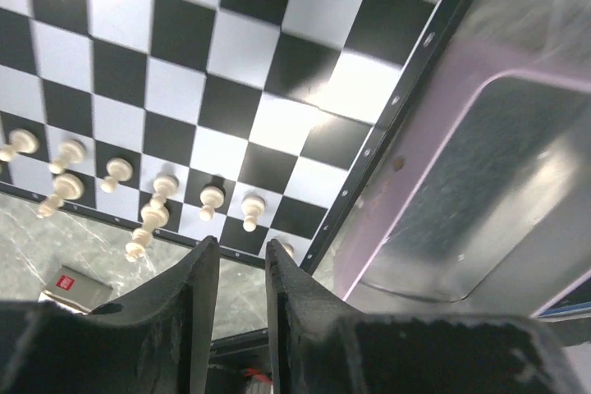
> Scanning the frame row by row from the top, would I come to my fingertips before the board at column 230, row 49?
No.
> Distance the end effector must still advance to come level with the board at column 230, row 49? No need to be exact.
4 in.
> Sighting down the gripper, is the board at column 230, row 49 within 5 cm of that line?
Yes.
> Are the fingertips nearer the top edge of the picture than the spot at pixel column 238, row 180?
No.
